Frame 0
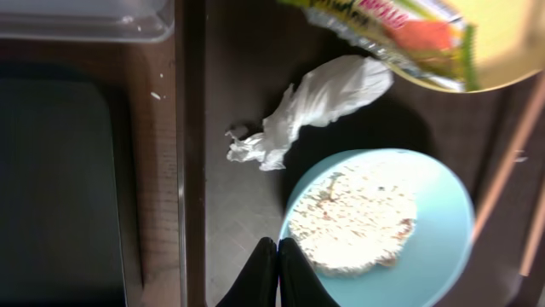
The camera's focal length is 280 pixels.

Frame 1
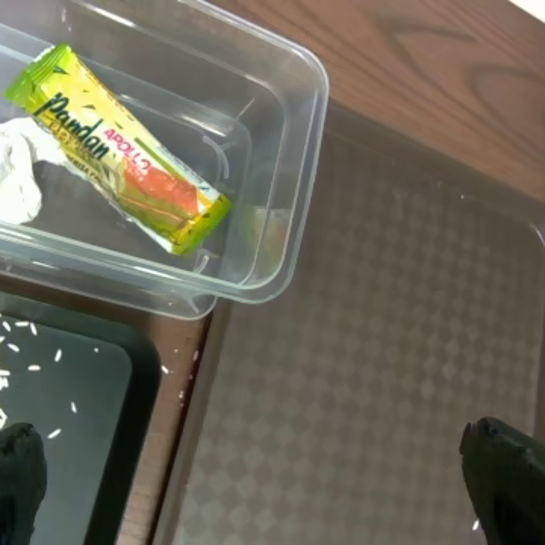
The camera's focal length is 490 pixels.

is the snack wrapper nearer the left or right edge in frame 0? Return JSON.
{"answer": "right"}
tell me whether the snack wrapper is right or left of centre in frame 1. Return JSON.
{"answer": "left"}
